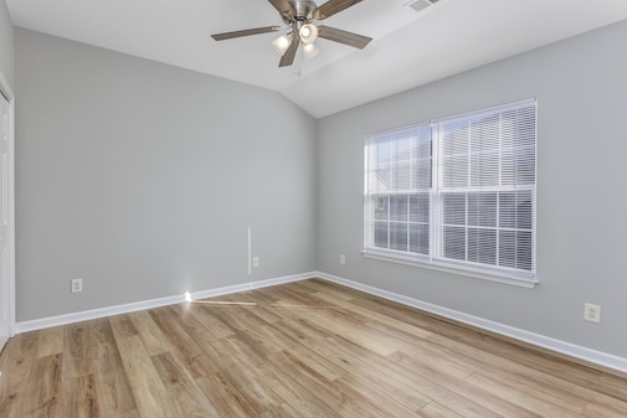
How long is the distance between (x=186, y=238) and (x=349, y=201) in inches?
87.8

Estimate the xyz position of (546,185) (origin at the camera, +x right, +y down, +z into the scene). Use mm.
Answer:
(1874, -198, 2721)

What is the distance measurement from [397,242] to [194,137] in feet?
9.13

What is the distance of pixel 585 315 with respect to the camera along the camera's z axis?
101 inches

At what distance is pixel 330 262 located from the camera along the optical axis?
4637 millimetres

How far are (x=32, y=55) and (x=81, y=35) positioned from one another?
1.50 feet

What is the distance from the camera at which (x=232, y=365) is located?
2.20 meters

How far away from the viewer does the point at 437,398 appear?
1981mm

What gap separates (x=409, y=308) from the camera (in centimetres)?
356

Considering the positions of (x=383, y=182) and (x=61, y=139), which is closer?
(x=61, y=139)

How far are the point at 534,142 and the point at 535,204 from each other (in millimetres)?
523

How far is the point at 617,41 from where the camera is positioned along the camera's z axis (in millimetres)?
2395

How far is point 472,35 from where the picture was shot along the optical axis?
2.71 meters

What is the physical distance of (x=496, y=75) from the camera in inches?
117

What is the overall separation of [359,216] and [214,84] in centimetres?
254

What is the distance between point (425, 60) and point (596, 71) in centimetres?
125

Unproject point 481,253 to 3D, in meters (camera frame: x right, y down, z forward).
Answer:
(1.58, 0.42, 3.14)

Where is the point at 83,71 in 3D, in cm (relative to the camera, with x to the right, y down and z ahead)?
(-228, -137, 276)

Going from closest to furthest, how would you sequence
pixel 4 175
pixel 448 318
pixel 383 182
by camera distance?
pixel 4 175, pixel 448 318, pixel 383 182

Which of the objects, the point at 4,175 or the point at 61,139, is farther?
the point at 61,139

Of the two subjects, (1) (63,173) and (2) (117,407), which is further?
(1) (63,173)

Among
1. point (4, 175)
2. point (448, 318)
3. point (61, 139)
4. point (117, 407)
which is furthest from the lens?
point (448, 318)

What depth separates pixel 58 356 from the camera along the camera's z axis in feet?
7.05
